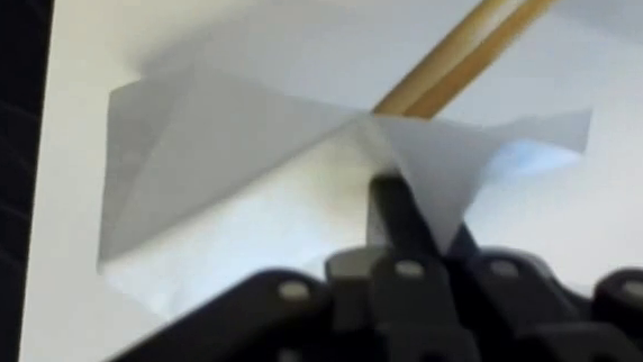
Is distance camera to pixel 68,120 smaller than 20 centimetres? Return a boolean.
False
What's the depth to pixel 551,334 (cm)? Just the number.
10.6
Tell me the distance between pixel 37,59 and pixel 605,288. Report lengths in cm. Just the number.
110.7
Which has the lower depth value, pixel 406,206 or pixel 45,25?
pixel 406,206
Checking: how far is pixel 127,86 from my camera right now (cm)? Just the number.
28.6
